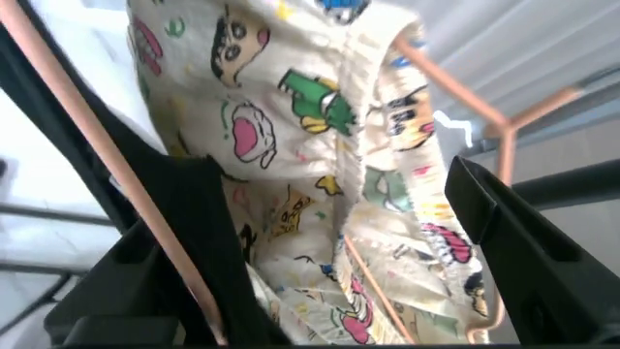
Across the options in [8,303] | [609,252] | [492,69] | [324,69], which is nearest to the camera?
[324,69]

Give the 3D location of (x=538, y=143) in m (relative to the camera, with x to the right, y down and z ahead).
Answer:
(0.941, -0.115, 1.264)

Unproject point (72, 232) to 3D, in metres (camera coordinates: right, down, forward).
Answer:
(-0.690, 0.175, 0.890)

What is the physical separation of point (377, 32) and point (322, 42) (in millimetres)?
24

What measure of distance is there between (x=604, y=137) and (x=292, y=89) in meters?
1.38

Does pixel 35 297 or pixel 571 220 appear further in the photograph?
pixel 571 220

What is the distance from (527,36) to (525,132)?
17.02 inches

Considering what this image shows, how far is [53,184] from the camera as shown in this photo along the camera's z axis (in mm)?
906

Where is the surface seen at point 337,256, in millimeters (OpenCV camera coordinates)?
(18, 54, 200)

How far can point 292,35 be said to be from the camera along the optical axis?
141 mm

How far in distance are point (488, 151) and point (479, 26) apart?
626 millimetres

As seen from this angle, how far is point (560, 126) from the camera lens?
120.9cm

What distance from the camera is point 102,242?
91.0cm

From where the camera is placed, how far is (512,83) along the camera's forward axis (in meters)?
1.34

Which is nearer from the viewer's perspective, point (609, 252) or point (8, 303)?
point (8, 303)

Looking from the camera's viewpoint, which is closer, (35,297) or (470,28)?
(35,297)

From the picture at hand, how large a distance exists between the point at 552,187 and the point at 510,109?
160.0 centimetres

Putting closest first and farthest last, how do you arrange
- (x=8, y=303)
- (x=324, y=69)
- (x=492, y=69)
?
(x=324, y=69) → (x=8, y=303) → (x=492, y=69)

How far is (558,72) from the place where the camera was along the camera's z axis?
1.25 metres

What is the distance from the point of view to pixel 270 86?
6.17 inches

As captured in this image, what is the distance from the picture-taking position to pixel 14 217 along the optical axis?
33.32 inches

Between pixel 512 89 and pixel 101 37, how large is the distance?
1.66 m

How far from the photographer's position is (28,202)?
2.851 feet
